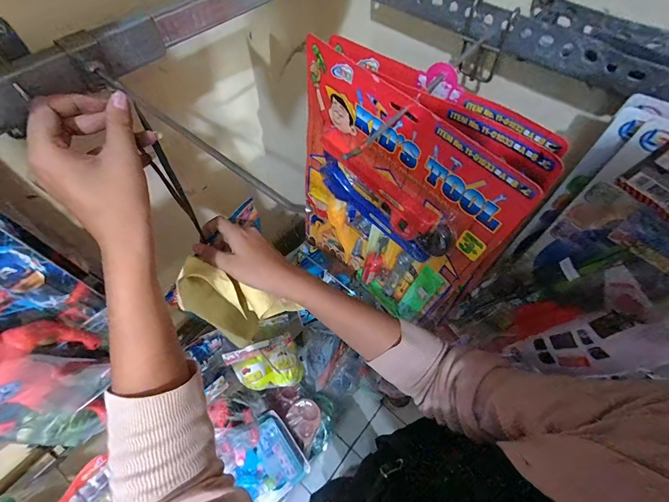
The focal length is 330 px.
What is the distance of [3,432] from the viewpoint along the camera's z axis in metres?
0.272

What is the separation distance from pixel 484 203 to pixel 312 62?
220 millimetres

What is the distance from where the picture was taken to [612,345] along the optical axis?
0.912ft

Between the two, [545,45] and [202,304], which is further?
[202,304]

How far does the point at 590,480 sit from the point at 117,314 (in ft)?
1.102

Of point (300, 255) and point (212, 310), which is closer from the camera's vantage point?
point (212, 310)

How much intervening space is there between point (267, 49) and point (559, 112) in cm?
38.0

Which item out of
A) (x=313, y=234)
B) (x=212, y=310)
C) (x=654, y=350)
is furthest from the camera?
(x=313, y=234)

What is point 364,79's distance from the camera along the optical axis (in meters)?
0.296

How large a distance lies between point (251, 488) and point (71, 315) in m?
0.924

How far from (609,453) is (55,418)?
1.562 feet

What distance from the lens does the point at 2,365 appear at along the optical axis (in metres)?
0.232

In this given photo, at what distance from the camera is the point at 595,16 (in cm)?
28.4

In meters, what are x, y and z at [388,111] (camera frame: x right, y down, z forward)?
(0.049, -0.126, 0.298)

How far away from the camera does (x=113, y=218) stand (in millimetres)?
249

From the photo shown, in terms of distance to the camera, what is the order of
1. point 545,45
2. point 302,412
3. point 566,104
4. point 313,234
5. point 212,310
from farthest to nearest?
point 302,412 → point 313,234 → point 212,310 → point 566,104 → point 545,45

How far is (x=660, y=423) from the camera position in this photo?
19.9 centimetres

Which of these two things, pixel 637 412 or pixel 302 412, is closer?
pixel 637 412

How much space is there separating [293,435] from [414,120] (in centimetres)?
114.6

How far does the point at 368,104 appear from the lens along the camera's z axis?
1.018 feet

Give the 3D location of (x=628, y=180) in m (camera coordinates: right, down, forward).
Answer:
(0.219, -0.052, 0.245)

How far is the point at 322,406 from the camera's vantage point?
4.042 feet

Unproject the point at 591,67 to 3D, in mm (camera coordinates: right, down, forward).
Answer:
(219, -156, 279)
